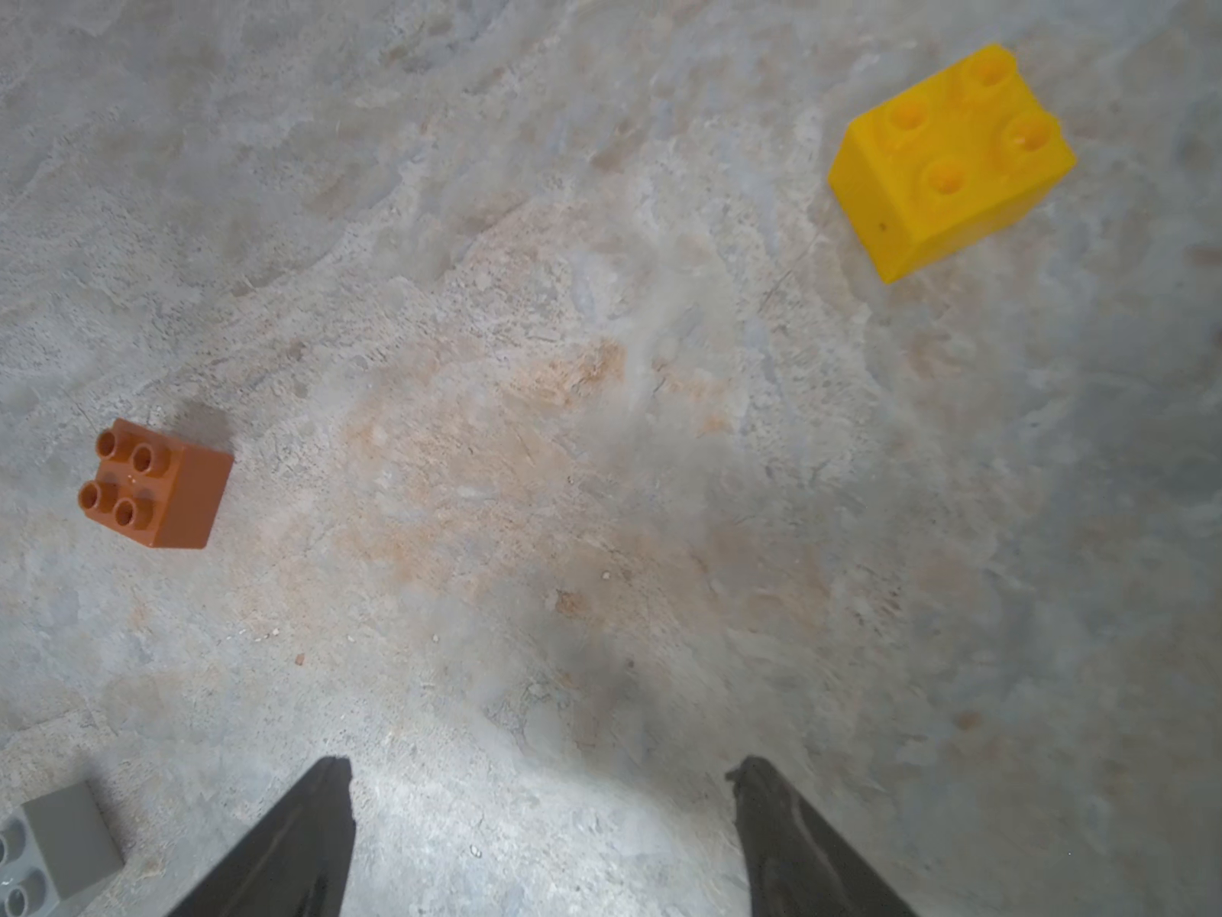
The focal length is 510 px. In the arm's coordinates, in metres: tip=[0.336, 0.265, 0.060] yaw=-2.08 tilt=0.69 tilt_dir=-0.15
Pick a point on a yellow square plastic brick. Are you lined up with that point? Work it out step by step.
Yellow square plastic brick: pixel (947, 160)
Spot straight below the gripper: (586, 720)
Offset right in the image ≈ 0.083 m
Offset up in the image ≈ 0.116 m
Image right, in the arm's axes = (cos(yaw), sin(yaw)) = (cos(-2.08), sin(-2.08)) = (-0.487, -0.873)
Image up, in the arm's axes = (-sin(yaw), cos(yaw)) = (0.873, -0.487)
Move = offset right * image right + offset up * image up = 0.083 * (-0.487, -0.873) + 0.116 * (0.873, -0.487) = (0.061, -0.129) m
New position = tip + move = (0.336, 0.265) + (0.061, -0.129) = (0.397, 0.136) m
Length of the move = sqrt(0.061^2 + (-0.129)^2) = 0.143 m
Lined up (within 0.02 m)? 0.143 >= 0.02, so no
